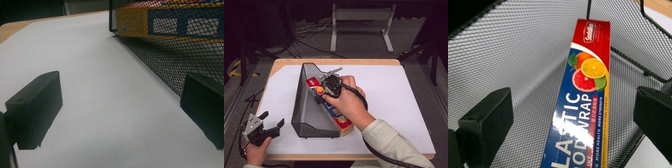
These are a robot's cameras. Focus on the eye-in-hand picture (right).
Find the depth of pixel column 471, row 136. 2.4 inches
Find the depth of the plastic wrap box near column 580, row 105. 5.9 inches
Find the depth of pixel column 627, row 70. 10.6 inches
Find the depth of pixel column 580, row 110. 5.8 inches
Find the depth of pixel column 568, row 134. 5.4 inches
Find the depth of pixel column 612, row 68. 10.8 inches
